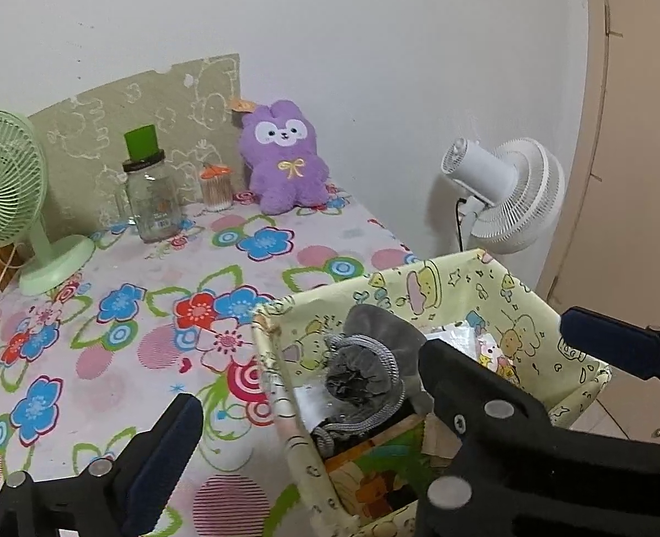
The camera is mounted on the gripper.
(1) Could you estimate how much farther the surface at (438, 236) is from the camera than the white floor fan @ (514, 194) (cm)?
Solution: About 29.3 cm
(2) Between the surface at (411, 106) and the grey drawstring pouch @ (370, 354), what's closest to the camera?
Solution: The grey drawstring pouch @ (370, 354)
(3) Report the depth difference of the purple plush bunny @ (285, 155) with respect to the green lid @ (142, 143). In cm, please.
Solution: About 10.5 cm
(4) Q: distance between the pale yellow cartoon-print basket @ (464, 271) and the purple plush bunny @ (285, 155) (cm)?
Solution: About 38.0 cm
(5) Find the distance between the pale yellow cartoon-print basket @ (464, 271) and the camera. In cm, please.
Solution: About 26.4 cm
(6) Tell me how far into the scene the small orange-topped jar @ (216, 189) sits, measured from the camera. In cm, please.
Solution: About 56.7 cm
